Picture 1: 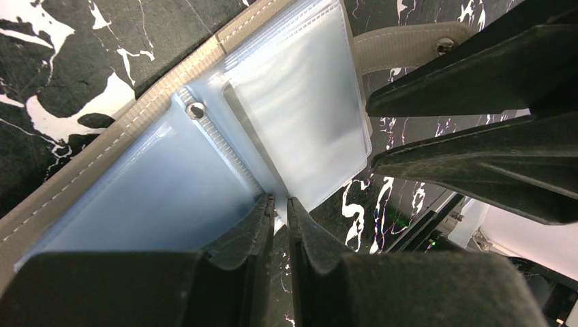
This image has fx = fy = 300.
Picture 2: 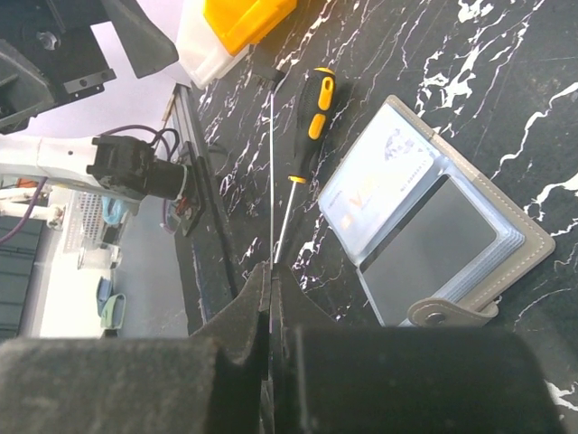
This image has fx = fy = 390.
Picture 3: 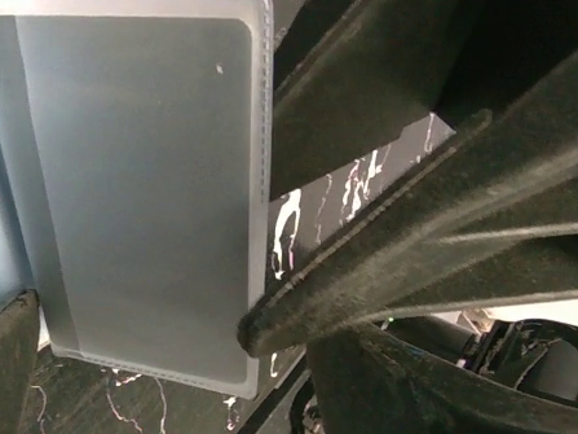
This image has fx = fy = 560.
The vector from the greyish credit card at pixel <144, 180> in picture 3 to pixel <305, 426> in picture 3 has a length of 0.29 m.
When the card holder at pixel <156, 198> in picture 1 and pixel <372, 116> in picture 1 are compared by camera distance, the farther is pixel <372, 116> in picture 1.
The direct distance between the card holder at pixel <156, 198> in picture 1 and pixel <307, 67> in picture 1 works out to 0.08 m.
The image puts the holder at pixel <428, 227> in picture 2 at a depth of 0.23 m.
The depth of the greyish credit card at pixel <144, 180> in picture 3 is 0.10 m.
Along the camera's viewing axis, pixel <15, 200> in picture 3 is 0.11 m out.
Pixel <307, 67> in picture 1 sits 0.12 m from the camera.
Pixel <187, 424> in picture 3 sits 0.24 m from the camera.
